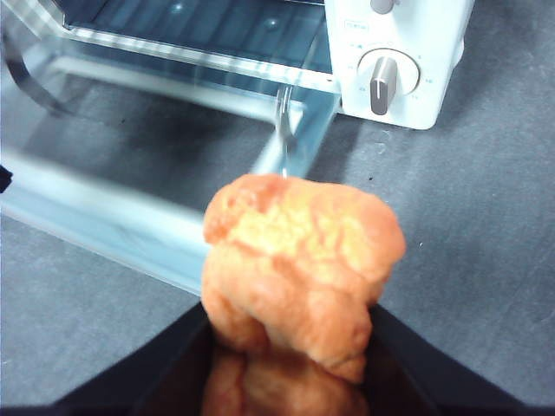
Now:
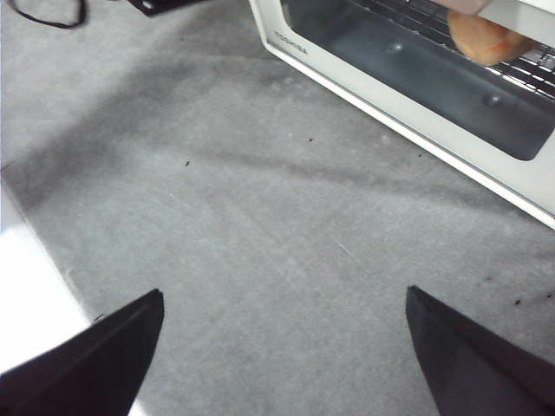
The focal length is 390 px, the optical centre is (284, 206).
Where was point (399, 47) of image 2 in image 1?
[179, 7]
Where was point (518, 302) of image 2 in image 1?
hidden
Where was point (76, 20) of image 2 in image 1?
out of view
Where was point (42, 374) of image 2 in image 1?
on the gripper
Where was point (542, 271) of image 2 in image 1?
[357, 159]
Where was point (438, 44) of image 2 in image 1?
out of view
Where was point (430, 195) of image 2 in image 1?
[247, 131]
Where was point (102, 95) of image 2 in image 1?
out of view
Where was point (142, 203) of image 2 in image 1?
out of view
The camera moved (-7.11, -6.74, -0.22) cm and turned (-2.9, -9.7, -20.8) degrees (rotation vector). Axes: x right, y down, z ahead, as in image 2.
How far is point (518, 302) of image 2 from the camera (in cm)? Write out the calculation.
In image 1: hidden, so can't triangulate
Estimated depth ≈ 28.2 cm
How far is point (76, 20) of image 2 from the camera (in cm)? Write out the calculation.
In image 1: out of view, so can't triangulate
Estimated depth ≈ 52.5 cm
